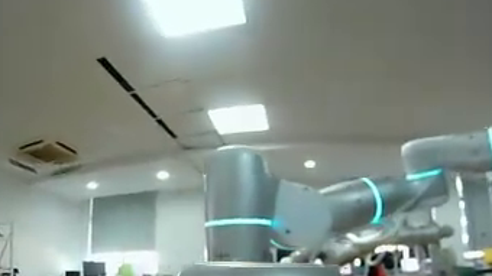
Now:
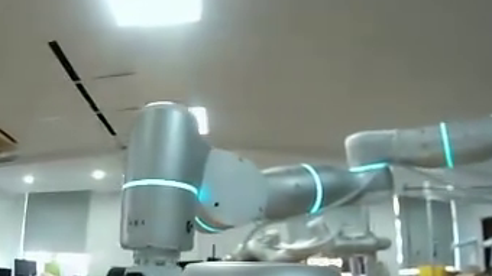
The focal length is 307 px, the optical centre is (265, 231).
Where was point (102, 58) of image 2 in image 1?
[153, 68]
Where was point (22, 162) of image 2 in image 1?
[84, 171]
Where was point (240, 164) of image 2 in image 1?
[306, 192]
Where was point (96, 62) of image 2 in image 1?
[148, 73]
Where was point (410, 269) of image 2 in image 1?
[475, 251]
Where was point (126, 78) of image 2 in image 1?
[180, 84]
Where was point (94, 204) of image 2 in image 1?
[161, 203]
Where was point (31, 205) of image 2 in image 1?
[96, 210]
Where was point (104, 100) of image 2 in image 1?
[161, 106]
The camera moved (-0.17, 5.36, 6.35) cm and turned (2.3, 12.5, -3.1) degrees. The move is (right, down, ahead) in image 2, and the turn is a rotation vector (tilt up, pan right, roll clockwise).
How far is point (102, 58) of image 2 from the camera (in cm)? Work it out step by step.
Match in image 1: (153, 68)
Lens distortion: too large to triangulate
Estimated depth ≈ 192.8 cm
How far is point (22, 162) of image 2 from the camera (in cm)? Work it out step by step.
Match in image 1: (84, 171)
Lens distortion: too large to triangulate
Estimated depth ≈ 345.0 cm
